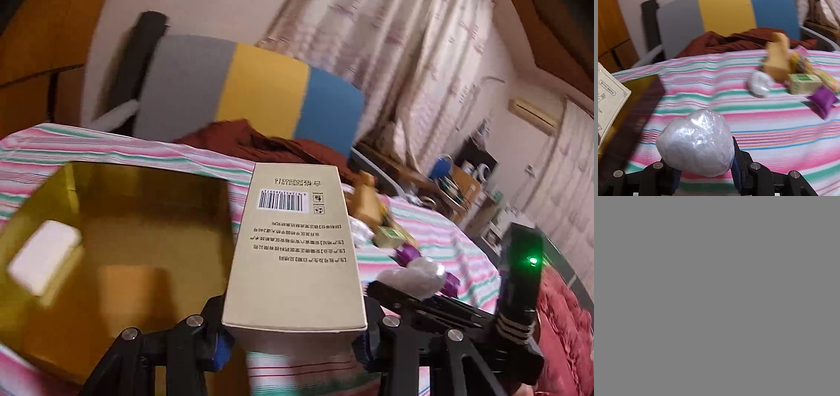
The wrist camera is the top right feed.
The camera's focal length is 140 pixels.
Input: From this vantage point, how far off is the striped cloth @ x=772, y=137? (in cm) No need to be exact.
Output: Depth: 18 cm.
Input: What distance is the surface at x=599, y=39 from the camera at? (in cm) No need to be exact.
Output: That's 74 cm.
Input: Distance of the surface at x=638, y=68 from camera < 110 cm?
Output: Yes.
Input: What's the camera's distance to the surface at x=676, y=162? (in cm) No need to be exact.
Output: It's 7 cm away.
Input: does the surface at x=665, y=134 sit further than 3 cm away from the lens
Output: Yes.
